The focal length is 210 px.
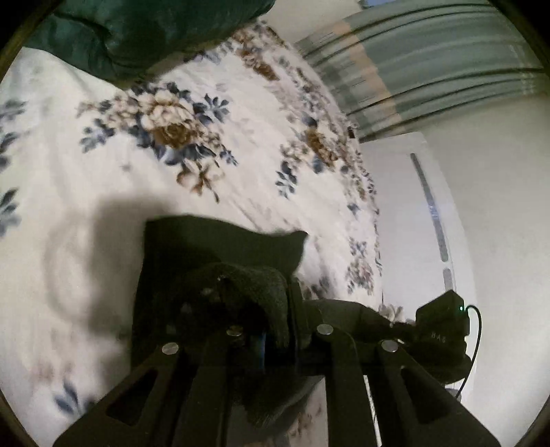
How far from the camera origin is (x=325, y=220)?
0.488 m

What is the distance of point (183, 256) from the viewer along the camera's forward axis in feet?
0.660

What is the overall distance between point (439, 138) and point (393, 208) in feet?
2.255

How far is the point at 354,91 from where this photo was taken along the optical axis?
3.383 ft

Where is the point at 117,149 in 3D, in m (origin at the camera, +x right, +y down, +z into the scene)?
(-0.174, -0.090, 0.168)

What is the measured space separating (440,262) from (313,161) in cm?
79.9

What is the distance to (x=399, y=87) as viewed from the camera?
3.012 feet

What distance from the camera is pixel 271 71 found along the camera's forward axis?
47.1cm

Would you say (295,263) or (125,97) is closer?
(125,97)

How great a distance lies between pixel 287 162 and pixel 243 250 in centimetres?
23.5

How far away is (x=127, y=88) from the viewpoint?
0.578ft

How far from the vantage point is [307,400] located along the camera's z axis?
0.982 ft

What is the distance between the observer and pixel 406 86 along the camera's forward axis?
35.14 inches

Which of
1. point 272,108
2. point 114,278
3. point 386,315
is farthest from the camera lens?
point 386,315

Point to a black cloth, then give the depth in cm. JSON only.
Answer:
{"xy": [220, 248], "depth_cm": 24.0}

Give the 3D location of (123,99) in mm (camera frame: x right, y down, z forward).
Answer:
(-194, -168, 173)

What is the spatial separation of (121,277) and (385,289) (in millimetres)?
996

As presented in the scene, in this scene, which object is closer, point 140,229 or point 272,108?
point 140,229

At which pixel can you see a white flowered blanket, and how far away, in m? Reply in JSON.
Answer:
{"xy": [102, 171], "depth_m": 0.153}
